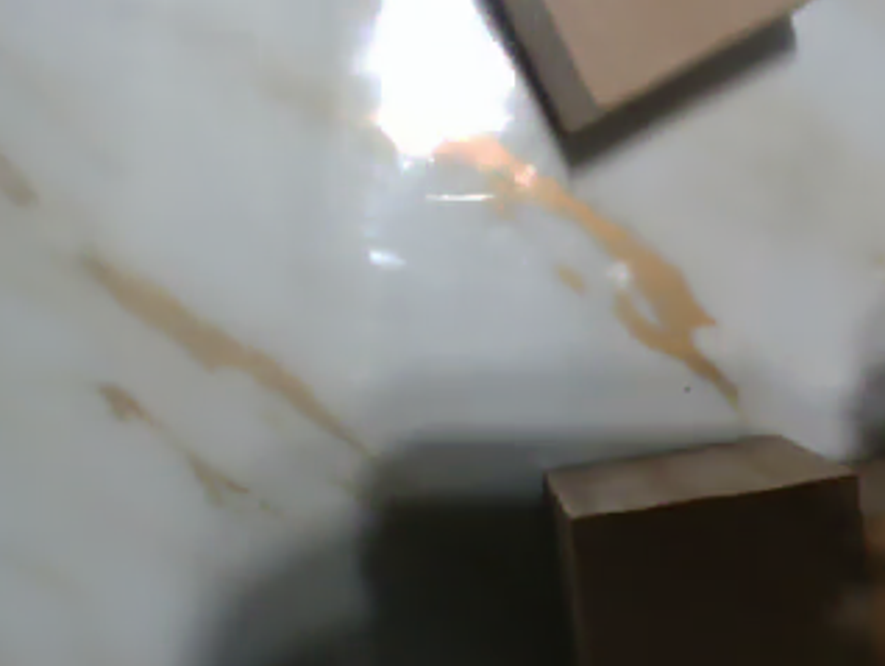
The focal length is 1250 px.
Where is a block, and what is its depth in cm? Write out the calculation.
Position in the image: (711, 536)
Opposite edges: (574, 630), (857, 585)
Apparent size = √((857 - 574)² + (630 - 585)²) = 287 px
Actual size ≈ 5.8 cm
Distance from the camera = focal length · actual size / apparent size = 1250 · 5.8 / 287 = 25.3 cm
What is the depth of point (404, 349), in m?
0.30
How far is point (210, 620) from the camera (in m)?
0.30
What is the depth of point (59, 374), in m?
0.29
